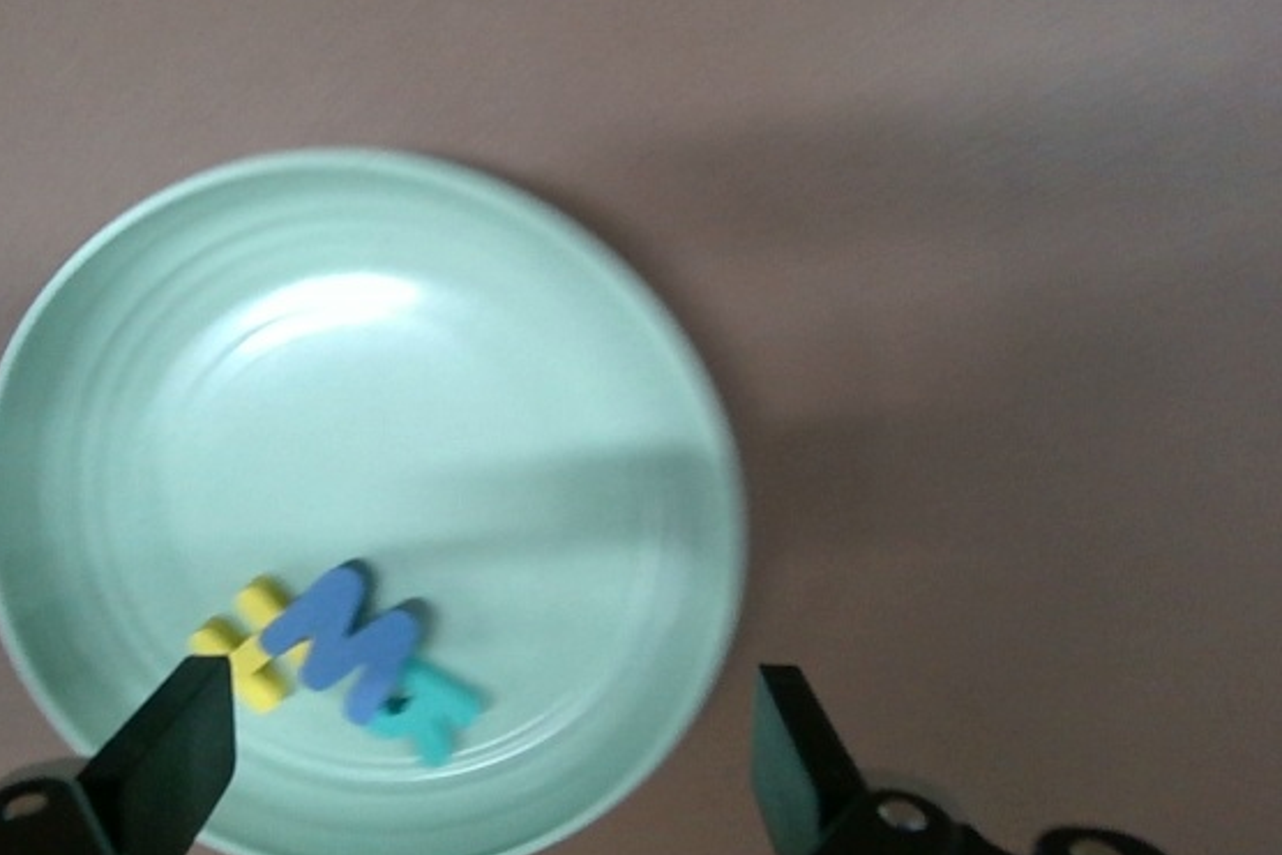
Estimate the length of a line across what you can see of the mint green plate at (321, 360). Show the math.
Physical span ≈ 19.9 cm
Opposite edges: (46, 286), (677, 739)
Span in the image = √((677 - 46)² + (739 - 286)²) = 777 px
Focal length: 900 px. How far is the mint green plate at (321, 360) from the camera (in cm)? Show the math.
Distance = focal length × physical span / span in the image = 900 × 19.9 / 777 = 23.1 cm
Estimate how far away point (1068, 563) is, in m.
0.248
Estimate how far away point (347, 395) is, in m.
0.246
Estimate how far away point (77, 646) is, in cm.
25.1
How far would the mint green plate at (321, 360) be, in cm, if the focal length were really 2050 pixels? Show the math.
Distance = focal length × physical span / span in the image = 2050 × 19.9 / 777 = 52.5 cm
